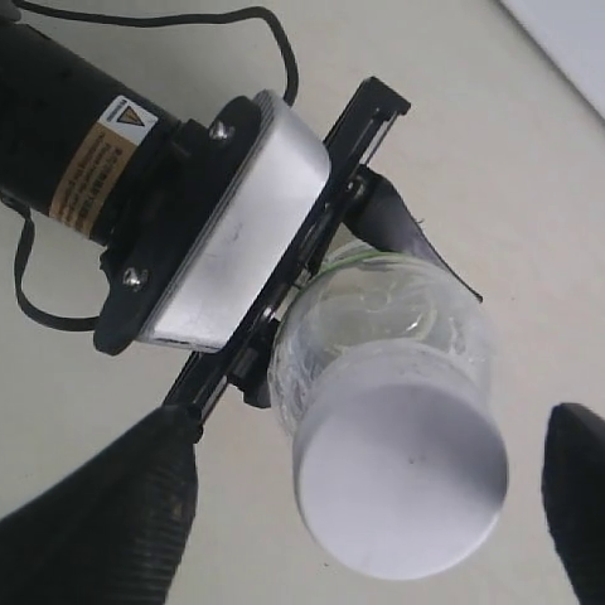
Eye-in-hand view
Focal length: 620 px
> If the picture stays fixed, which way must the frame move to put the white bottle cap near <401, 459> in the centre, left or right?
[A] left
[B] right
[B] right
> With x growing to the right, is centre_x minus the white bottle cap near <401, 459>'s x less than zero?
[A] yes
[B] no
[A] yes
